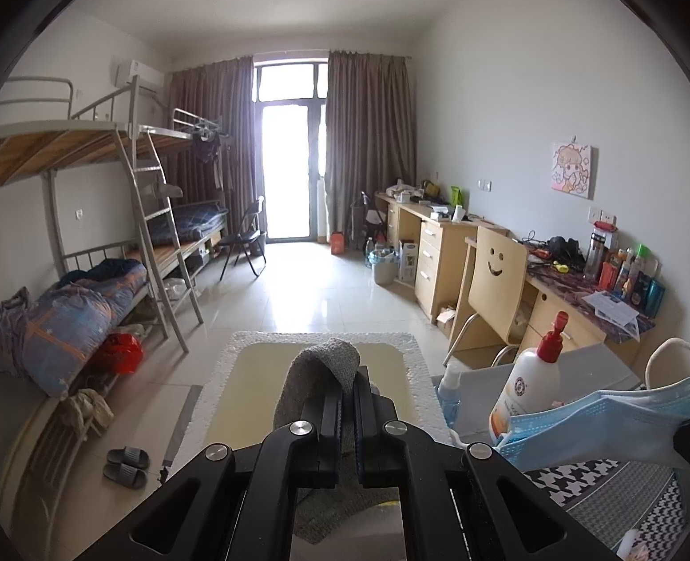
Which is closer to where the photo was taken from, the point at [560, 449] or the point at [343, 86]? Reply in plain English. Should be the point at [560, 449].
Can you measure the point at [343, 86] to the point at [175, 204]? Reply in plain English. It comes to 2.67 m.
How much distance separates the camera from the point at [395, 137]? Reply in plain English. About 3.21 m from the camera.
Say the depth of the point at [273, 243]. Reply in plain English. About 3.68 m from the camera.
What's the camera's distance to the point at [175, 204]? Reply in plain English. It's about 3.10 m away.
